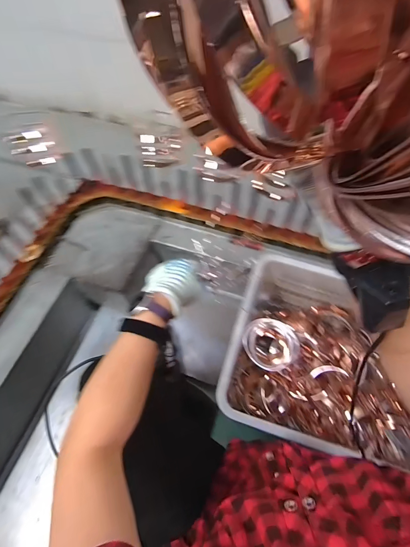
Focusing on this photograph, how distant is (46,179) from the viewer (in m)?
0.783

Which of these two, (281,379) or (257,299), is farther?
(257,299)

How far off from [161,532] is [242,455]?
0.338 m

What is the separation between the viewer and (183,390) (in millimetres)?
826

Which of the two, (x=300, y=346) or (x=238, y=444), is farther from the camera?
(x=300, y=346)

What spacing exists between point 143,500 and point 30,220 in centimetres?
75.9

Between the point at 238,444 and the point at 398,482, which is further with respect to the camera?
the point at 238,444

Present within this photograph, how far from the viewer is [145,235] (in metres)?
0.835

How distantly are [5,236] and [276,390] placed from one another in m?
0.799

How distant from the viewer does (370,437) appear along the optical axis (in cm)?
71.1

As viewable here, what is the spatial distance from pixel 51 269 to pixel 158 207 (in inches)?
13.81

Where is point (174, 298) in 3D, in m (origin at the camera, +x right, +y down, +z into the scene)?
(-0.045, 0.038, 0.427)

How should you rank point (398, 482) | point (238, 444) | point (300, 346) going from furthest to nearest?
point (300, 346) > point (238, 444) > point (398, 482)

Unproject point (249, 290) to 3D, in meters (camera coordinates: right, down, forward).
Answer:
(0.101, 0.038, 0.644)

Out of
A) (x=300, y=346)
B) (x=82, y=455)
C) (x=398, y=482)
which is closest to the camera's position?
(x=398, y=482)

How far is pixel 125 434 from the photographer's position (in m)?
0.338

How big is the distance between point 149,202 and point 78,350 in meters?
0.506

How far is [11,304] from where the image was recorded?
2.405ft

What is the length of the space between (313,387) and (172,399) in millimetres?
375

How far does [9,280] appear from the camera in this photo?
2.439 ft

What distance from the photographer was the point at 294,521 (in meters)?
0.261

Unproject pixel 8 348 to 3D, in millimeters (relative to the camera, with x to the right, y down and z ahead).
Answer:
(-475, 182, 688)

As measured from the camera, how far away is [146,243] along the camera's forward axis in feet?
2.717
